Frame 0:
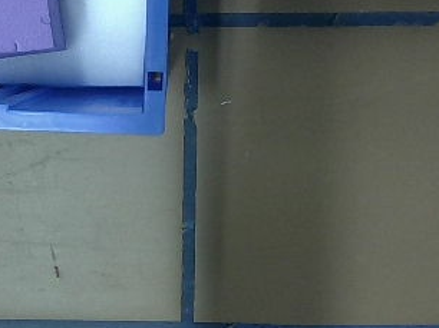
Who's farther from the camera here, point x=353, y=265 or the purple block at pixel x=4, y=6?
Point x=353, y=265
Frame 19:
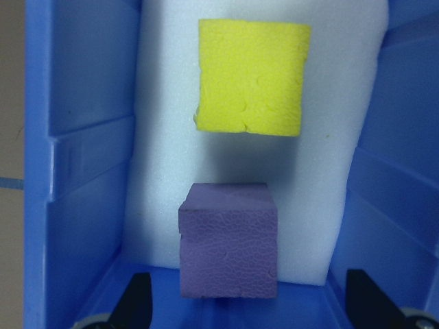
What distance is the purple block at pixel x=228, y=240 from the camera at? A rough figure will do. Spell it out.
Eighteen centimetres
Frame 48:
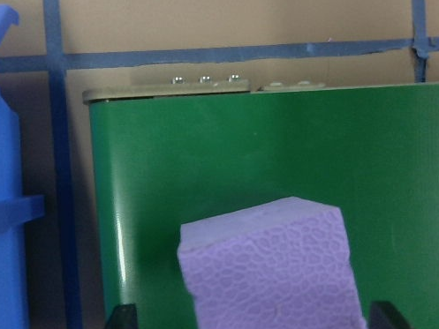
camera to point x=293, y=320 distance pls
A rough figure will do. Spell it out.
Fifteen centimetres
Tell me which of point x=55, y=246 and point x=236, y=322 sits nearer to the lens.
Point x=236, y=322
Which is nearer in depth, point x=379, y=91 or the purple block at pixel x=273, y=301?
The purple block at pixel x=273, y=301
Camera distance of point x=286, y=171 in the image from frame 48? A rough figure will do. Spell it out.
Twenty centimetres
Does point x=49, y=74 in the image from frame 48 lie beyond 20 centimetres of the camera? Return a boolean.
True
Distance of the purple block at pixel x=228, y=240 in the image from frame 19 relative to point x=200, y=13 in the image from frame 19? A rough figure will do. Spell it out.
Fourteen centimetres
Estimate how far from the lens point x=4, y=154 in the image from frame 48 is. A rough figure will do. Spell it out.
Twenty-three centimetres
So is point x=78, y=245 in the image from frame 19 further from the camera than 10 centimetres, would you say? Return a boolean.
True
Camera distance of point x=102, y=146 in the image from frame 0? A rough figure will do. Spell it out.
Forty-nine centimetres
